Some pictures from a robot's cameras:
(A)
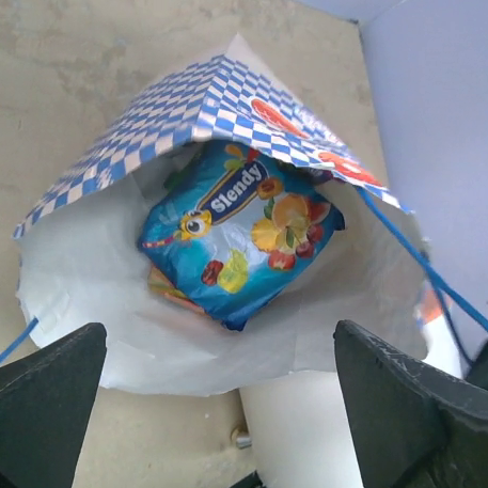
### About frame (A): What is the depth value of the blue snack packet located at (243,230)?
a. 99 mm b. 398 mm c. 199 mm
b.

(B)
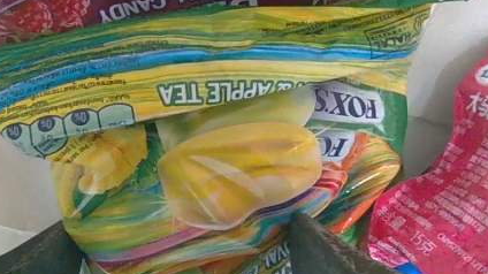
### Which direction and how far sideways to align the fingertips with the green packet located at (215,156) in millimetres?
Right by 9 mm.

